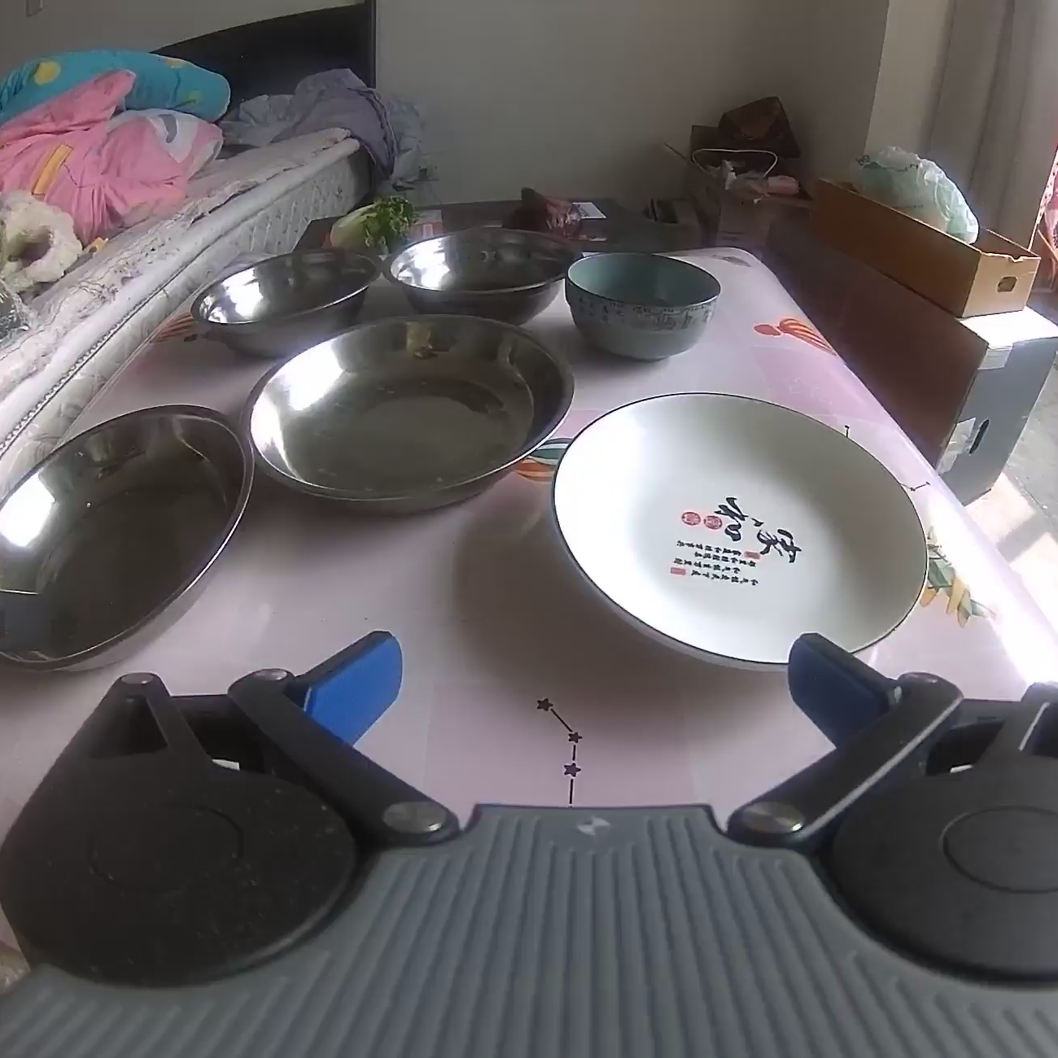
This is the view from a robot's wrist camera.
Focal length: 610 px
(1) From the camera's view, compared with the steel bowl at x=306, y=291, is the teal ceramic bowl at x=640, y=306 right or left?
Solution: right
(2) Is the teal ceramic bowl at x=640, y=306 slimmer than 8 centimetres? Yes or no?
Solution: No
